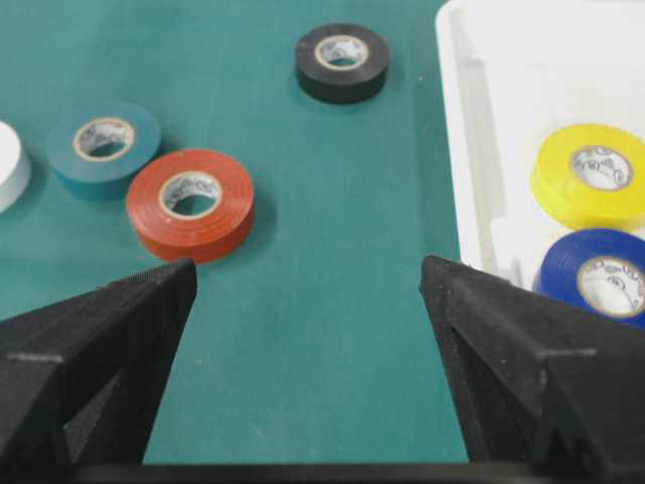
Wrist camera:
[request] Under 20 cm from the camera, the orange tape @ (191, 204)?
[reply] No.
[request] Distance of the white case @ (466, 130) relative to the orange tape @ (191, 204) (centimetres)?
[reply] 16.8
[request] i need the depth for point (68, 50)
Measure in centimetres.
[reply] 47.5
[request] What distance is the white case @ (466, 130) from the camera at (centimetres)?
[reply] 38.0
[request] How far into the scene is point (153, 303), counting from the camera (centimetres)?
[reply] 12.7
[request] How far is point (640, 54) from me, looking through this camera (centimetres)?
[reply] 46.6
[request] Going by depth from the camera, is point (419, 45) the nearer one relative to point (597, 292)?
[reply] No.
